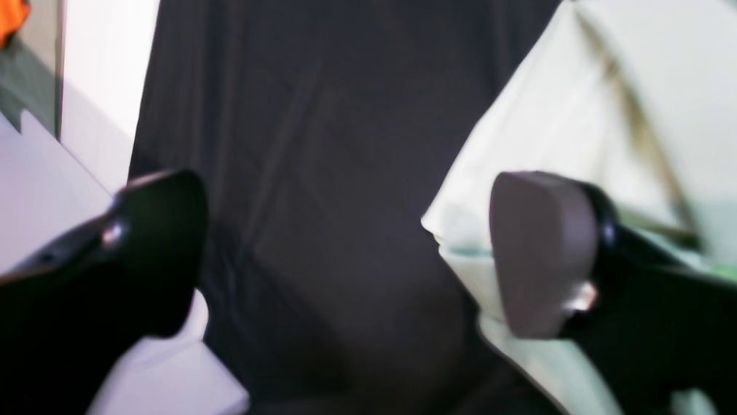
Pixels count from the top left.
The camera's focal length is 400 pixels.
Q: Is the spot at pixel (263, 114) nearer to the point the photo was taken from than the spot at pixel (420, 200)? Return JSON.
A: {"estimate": false}
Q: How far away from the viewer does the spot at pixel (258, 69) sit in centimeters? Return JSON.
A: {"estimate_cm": 33.4}
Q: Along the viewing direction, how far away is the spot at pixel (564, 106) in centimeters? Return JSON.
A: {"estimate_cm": 21.3}
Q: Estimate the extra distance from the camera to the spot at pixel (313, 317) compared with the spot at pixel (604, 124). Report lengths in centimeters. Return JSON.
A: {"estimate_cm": 16.2}
